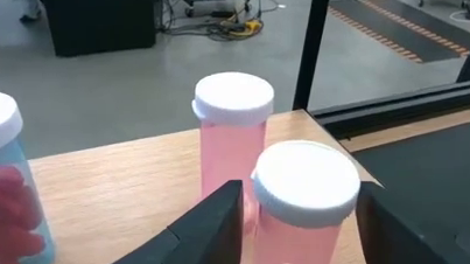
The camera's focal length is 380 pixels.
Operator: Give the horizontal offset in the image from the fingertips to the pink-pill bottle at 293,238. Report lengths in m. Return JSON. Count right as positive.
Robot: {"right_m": -0.004}
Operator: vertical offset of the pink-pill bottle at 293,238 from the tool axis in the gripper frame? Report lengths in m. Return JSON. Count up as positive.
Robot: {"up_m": -0.001}
